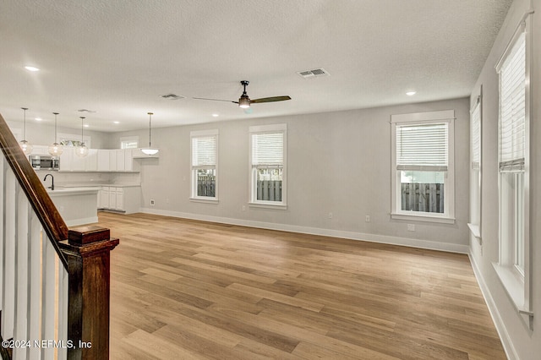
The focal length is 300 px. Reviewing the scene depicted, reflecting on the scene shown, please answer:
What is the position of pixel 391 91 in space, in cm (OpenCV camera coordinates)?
(193, -141, 472)

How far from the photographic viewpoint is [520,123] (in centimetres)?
212

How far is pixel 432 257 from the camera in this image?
4816 millimetres

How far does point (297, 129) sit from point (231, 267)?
143 inches

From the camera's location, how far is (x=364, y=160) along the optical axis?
5.93m

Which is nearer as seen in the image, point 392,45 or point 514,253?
point 514,253

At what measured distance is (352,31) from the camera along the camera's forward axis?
277cm

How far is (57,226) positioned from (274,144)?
603 cm

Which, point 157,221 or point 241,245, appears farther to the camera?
point 157,221

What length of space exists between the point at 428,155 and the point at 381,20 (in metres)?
3.50

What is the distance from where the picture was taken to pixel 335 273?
399cm

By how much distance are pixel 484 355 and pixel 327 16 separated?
2.96m

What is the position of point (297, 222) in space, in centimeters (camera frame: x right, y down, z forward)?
(60, 97, 671)

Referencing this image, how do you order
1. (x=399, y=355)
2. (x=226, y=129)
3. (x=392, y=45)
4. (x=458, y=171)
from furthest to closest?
(x=226, y=129) > (x=458, y=171) > (x=392, y=45) > (x=399, y=355)

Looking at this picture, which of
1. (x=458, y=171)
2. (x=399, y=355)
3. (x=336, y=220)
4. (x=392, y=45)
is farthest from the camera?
(x=336, y=220)

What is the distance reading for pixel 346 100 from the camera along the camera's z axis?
527 centimetres

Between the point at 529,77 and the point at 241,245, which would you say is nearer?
the point at 529,77

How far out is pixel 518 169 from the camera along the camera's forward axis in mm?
2160

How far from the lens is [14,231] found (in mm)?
1326

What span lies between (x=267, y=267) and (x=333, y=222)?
2506 millimetres

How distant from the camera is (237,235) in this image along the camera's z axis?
629 centimetres

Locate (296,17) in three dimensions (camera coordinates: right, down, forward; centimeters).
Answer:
(22, -139, 252)

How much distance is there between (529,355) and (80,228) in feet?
8.40
